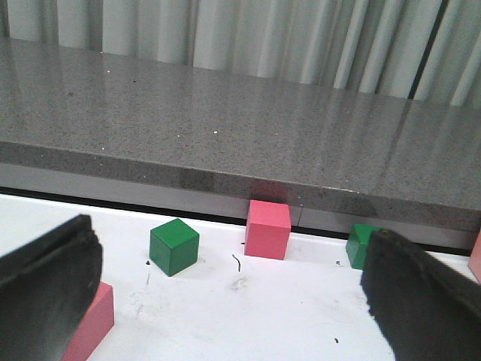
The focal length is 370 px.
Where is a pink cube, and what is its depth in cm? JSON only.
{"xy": [267, 231], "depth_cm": 52.3}
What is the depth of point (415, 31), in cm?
105.8
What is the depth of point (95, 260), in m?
0.09
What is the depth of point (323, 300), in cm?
48.9
